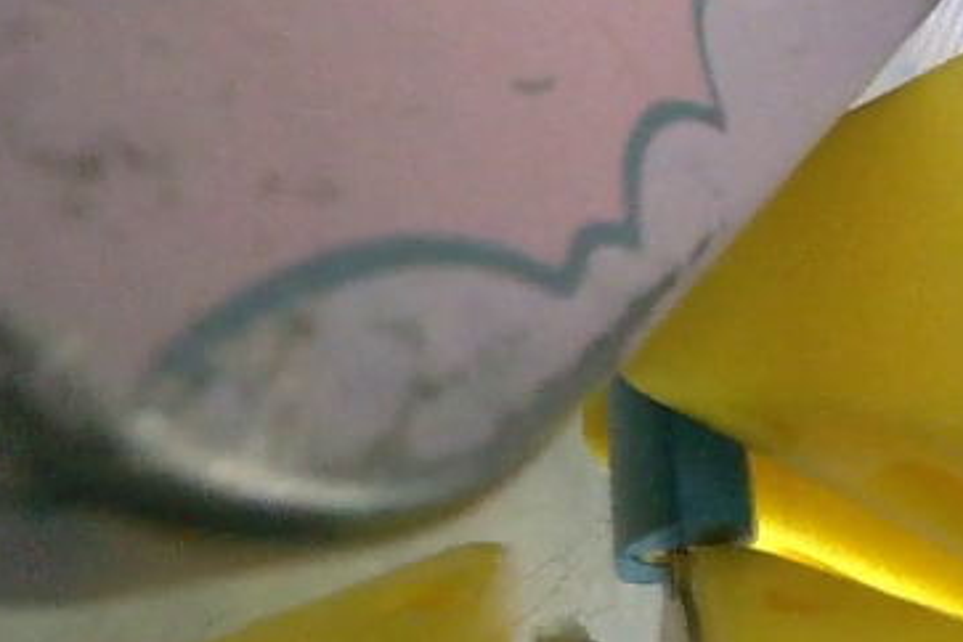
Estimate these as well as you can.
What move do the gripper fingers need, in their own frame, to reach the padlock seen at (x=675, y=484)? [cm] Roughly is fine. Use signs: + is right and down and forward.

1, -1, 0

